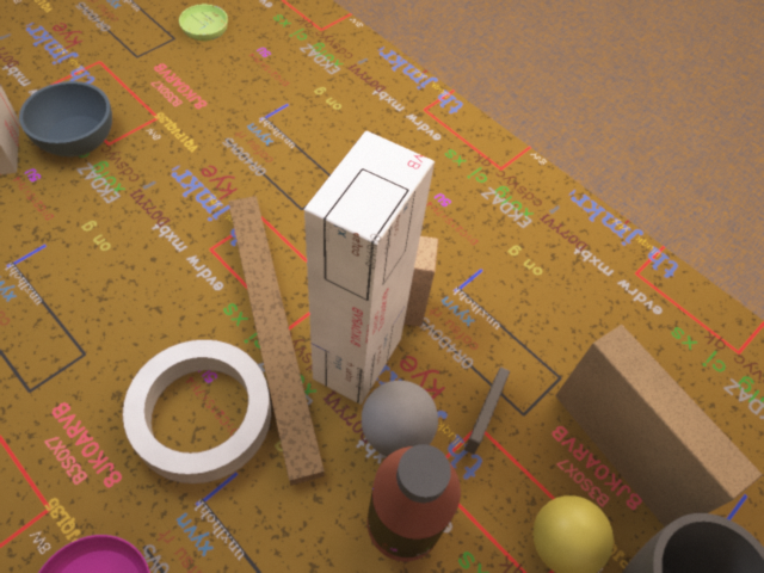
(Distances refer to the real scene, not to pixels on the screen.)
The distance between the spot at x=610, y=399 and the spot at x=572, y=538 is 10.2 cm.
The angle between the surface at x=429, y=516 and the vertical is 29 degrees.
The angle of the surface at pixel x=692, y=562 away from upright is 8 degrees.
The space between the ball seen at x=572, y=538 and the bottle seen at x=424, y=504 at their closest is 6.1 cm.
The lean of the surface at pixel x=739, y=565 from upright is 5 degrees.
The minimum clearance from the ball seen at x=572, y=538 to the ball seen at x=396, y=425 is 8.9 cm.
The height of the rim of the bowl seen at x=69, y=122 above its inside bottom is 3.1 cm.
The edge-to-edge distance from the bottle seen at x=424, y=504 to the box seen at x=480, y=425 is 4.5 cm.
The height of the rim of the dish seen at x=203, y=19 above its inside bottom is 0.7 cm.
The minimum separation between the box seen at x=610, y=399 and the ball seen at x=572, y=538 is 4.6 cm.
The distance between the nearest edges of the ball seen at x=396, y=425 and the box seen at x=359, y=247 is 0.7 cm.
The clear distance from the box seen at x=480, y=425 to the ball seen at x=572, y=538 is 6.1 cm.
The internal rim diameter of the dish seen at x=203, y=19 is 5.0 cm.
